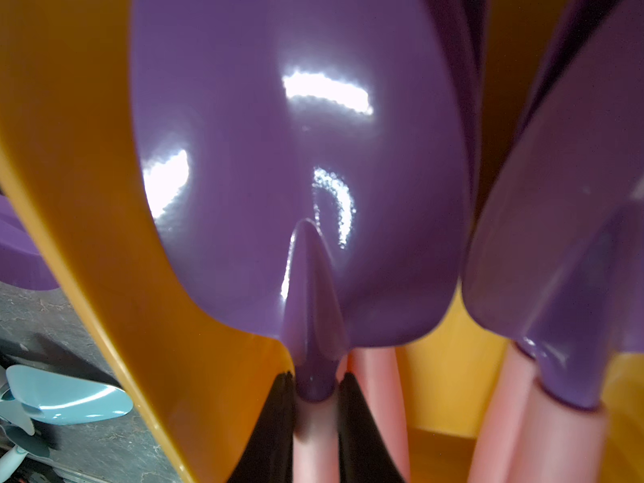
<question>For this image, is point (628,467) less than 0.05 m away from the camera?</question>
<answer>No</answer>
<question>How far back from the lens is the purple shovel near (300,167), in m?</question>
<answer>0.060</answer>
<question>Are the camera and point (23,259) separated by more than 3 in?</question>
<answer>Yes</answer>
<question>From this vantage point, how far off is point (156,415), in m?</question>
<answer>0.072</answer>
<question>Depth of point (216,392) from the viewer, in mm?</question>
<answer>92</answer>
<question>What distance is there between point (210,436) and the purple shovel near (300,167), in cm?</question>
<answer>8.8</answer>
